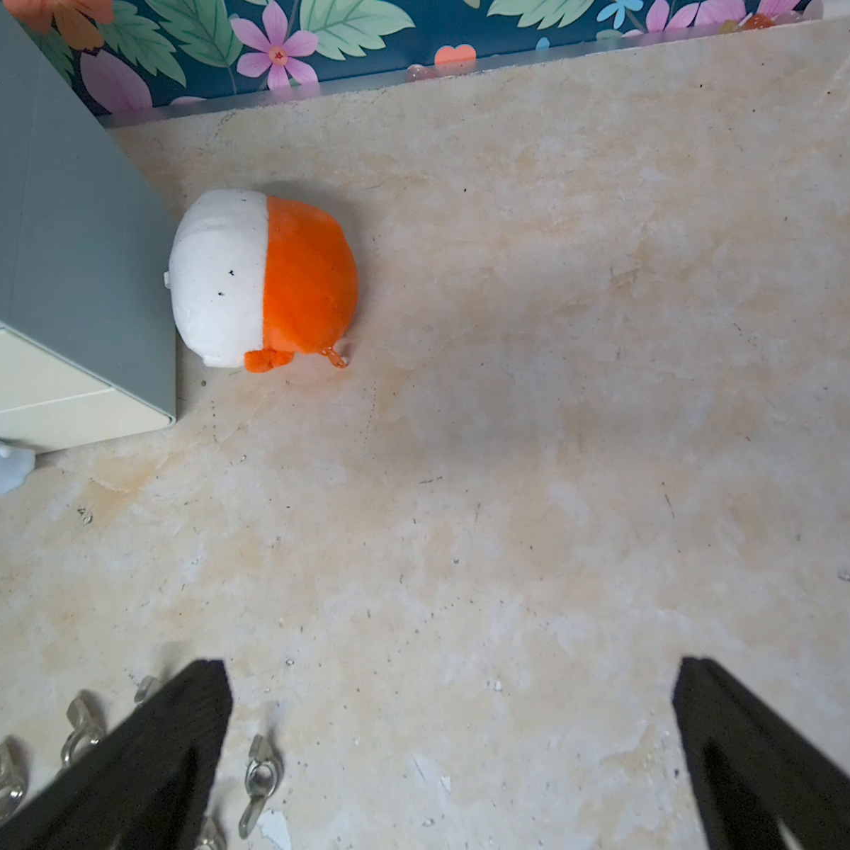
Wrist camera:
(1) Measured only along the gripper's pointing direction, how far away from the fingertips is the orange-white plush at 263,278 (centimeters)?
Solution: Looks like 17.1 centimeters.
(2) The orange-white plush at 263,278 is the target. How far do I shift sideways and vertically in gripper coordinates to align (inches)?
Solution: Move the gripper 3.3 inches to the left and 1.6 inches up.
